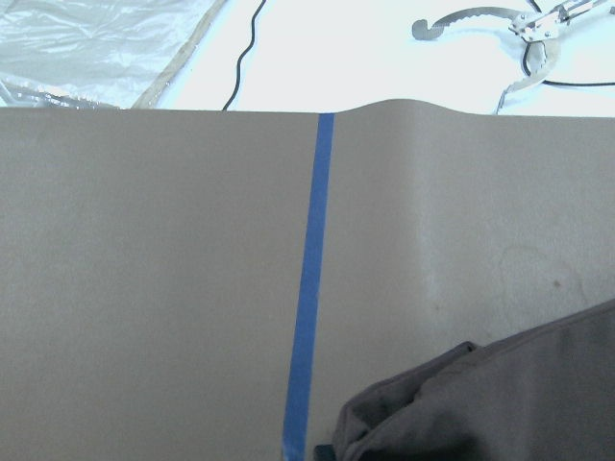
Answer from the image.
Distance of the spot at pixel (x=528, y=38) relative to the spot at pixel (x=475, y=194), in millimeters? 308 mm
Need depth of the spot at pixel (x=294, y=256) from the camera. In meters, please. 0.238 m
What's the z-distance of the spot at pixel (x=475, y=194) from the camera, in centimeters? 25.3 cm
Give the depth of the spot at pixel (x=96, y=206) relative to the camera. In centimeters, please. 26.6 cm
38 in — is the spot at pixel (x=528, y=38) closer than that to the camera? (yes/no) yes
